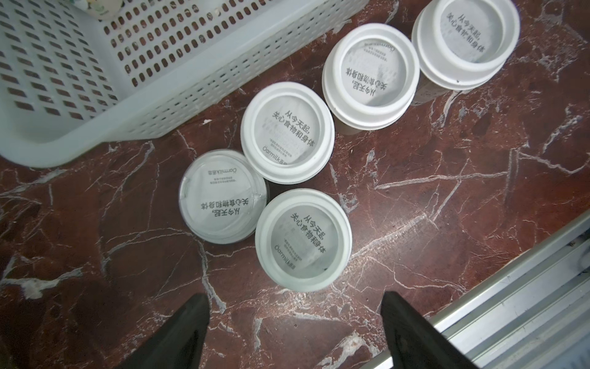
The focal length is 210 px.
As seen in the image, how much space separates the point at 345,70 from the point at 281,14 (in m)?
0.060

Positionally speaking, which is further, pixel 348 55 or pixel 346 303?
pixel 346 303

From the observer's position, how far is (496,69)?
158mm

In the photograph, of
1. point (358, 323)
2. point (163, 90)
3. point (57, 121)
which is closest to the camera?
point (163, 90)

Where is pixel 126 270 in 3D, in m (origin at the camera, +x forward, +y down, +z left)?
(0.223, 0.087, 0.181)

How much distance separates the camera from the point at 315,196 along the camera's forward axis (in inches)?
5.93

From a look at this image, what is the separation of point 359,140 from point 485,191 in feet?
0.481

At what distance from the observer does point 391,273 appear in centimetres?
22.2

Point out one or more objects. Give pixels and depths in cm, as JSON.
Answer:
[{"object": "marble table", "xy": [447, 198], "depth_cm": 22.5}]

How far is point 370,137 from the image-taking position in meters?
0.228

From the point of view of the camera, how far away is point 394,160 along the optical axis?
227 mm

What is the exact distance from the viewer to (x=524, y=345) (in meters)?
0.215

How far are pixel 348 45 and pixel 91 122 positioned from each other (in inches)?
6.89

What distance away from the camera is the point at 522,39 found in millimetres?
233

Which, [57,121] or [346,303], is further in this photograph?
[346,303]

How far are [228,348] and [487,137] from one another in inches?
13.89

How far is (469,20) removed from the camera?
0.163 metres

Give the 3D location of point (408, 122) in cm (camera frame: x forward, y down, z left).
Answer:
(22.9, -6.3, -12.6)
